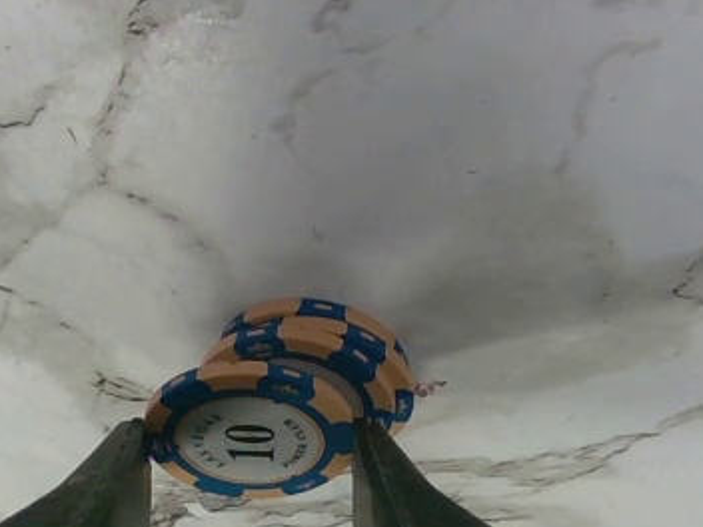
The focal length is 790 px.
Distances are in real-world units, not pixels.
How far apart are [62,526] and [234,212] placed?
2.54 inches

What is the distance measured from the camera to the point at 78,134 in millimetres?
129

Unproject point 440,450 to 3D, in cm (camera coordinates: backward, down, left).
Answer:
(-17.6, 4.2, -2.0)

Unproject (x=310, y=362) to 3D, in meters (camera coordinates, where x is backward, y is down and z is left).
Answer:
(-0.141, 0.018, 0.008)

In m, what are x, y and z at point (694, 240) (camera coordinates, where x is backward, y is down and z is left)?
(-0.131, -0.003, -0.055)

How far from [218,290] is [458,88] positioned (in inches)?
2.36

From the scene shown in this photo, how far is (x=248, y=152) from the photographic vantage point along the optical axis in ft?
0.42

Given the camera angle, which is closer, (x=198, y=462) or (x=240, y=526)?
(x=198, y=462)

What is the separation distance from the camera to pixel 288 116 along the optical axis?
12.4cm

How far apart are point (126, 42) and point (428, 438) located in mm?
104

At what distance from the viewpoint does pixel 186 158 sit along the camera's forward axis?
5.15 inches

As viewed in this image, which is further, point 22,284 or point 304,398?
point 22,284

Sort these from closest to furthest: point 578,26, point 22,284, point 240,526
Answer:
point 578,26 → point 22,284 → point 240,526

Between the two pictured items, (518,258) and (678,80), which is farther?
(518,258)

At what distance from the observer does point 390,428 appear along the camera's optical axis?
0.497 feet

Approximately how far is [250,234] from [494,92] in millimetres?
48

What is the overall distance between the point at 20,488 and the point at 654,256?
0.17 meters

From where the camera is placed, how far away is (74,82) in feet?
0.41

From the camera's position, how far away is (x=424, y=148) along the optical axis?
0.12m

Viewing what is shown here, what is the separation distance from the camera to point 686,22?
10.9 cm

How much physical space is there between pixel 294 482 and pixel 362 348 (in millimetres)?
29

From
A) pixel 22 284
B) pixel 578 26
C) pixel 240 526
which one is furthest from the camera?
pixel 240 526

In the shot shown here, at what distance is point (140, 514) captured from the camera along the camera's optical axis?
0.359 feet
